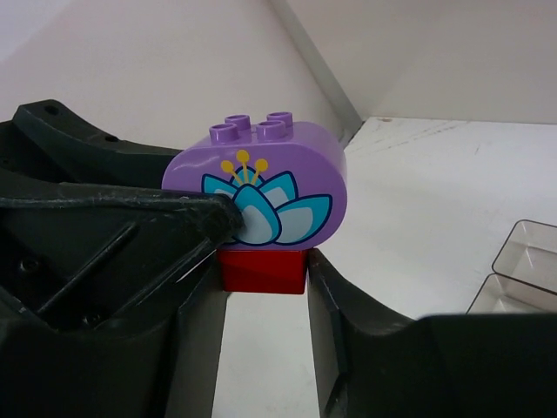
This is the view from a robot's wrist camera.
does the surface at column 184, row 106 sit closer to the lens than the surface at column 345, row 350 does
(Y/N)
Answer: N.
From the camera's viewpoint, is the surface at column 302, row 97 closer in than the surface at column 177, row 361? (Y/N)
Answer: N.
Quick one: the surface at column 293, row 76 or the surface at column 171, row 30, which is farther out from the camera?
Answer: The surface at column 293, row 76 is farther.
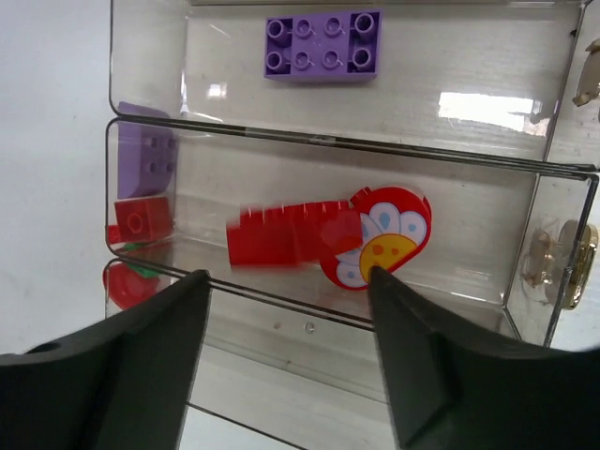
does the surface at column 456, row 399 sit closer to the lens than the surface at column 357, row 216 does
(Y/N)
Answer: Y.
From the camera's viewpoint, is the surface at column 5, row 177 closer in than the surface at column 101, row 95? (Y/N)
Answer: N.
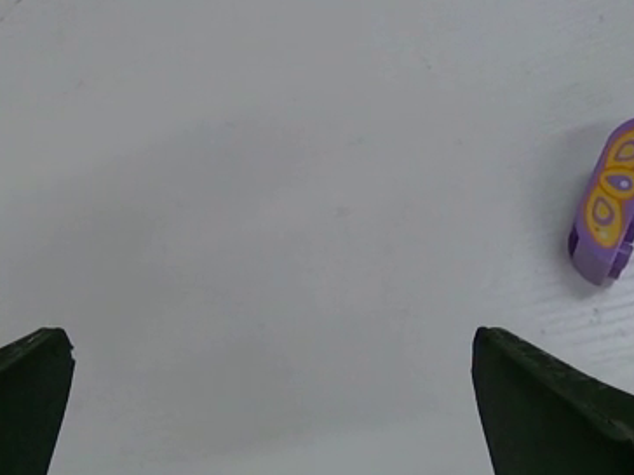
does the surface at column 63, row 394 sit closer to the lens than the surface at column 382, row 470 does
(Y/N)
Answer: Y.
From the camera's viewpoint, is the surface at column 23, row 411 closer in than the surface at column 403, row 437? (Y/N)
Answer: Y.
